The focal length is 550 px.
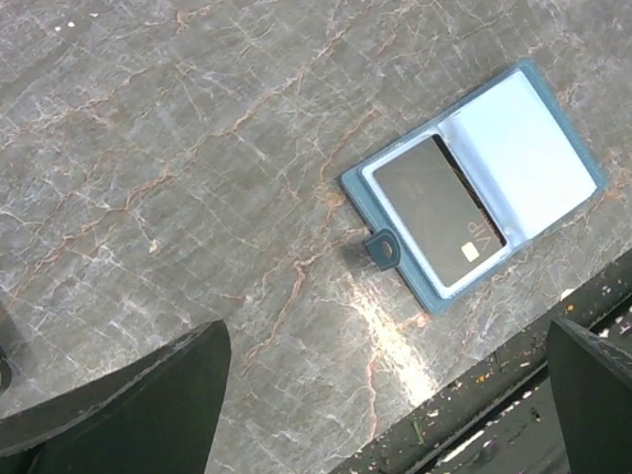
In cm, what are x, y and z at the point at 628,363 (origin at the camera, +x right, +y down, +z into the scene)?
(6.2, 2.5, 10.1)

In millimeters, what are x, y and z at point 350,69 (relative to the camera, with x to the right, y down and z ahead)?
(23, -106, 358)

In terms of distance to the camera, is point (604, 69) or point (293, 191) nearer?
point (293, 191)

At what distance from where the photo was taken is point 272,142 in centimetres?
34.1

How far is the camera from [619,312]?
366 millimetres

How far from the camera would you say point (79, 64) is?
1.080 feet

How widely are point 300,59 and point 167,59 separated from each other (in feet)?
0.253

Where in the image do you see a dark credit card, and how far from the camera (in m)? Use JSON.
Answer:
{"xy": [438, 212], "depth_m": 0.341}

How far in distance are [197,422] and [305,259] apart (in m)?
0.208

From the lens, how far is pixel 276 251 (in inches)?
12.97

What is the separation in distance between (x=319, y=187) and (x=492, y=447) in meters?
0.195

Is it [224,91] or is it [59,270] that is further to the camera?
[224,91]

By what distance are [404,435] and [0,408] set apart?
213 millimetres

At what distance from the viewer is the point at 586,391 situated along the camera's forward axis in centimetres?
11.1

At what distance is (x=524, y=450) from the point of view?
33.2 cm

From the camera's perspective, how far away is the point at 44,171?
1.036 ft

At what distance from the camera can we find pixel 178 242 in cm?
32.1

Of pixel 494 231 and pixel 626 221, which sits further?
pixel 626 221
